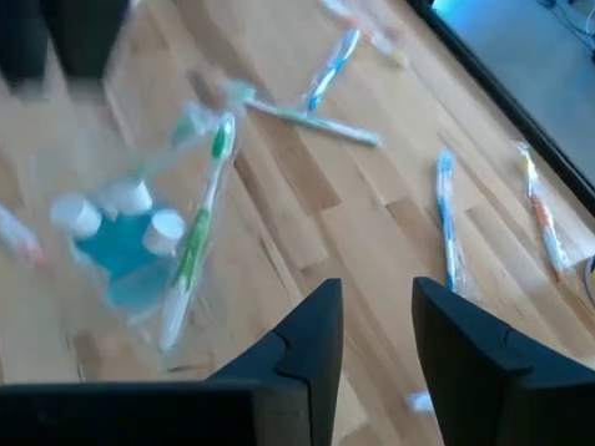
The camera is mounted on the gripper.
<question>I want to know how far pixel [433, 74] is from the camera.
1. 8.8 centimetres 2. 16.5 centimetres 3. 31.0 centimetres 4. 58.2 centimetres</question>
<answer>4.</answer>
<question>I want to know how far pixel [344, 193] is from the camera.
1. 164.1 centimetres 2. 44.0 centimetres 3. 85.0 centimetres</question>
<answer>2.</answer>
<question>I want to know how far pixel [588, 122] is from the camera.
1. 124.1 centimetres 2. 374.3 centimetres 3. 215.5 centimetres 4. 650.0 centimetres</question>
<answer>3.</answer>
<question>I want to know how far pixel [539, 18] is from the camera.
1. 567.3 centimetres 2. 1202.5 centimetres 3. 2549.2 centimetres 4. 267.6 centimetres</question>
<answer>4.</answer>
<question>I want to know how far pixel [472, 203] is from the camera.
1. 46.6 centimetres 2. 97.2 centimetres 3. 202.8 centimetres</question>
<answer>1.</answer>
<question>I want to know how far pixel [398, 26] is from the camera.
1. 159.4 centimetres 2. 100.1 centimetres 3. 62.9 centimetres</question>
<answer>3.</answer>
